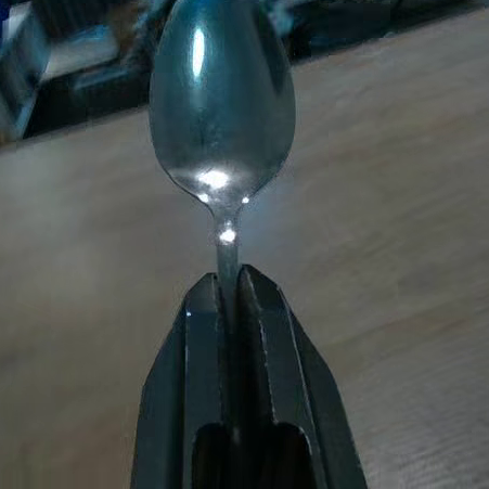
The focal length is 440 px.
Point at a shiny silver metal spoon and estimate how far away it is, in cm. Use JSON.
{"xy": [222, 110], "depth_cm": 11.8}
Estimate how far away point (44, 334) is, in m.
0.273
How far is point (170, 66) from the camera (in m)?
0.124
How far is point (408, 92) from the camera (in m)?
0.413
